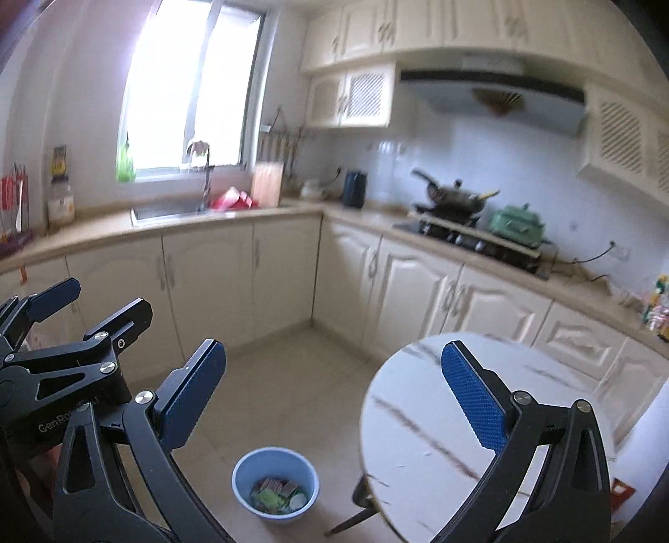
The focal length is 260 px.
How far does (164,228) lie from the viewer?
83.3cm

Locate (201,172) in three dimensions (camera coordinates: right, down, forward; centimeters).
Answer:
(-77.0, -56.6, 132.9)

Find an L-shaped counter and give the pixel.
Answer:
(105,228)

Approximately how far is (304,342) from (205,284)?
772 millimetres

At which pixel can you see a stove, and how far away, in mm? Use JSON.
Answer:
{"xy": [468, 236], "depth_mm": 1029}

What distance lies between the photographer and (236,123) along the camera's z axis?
1556 millimetres

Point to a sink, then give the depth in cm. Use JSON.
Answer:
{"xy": [167, 209], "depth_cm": 122.6}

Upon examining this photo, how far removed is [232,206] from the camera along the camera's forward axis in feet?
4.003

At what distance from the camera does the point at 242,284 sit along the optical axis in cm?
120.0

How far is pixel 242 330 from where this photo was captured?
1306mm

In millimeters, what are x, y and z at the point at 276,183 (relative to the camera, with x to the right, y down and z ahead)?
(-286, -450, 1305)

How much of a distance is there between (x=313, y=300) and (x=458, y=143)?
1.341 metres

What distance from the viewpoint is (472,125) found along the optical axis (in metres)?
1.197

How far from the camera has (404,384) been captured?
38.5 cm

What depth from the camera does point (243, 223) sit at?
108.4cm

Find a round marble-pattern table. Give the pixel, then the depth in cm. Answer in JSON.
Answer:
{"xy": [422, 422], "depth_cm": 31.0}

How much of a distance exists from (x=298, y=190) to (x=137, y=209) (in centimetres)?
116.0

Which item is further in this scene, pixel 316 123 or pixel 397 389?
pixel 316 123

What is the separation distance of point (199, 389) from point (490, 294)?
40.16 inches

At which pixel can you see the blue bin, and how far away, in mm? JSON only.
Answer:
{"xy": [275, 483], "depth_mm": 653}

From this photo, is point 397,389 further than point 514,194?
No
